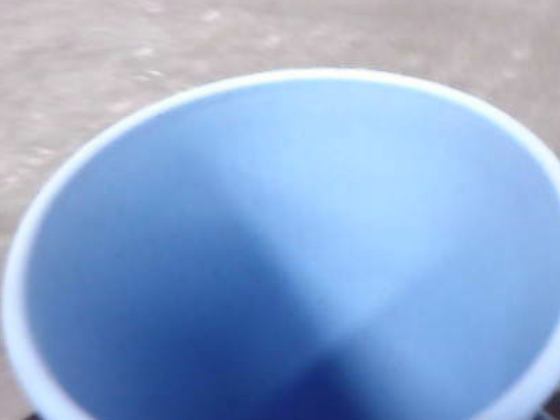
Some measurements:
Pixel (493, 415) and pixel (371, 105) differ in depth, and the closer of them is pixel (493, 415).
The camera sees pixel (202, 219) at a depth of 0.121 m.
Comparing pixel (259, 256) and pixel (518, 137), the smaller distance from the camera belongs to pixel (518, 137).
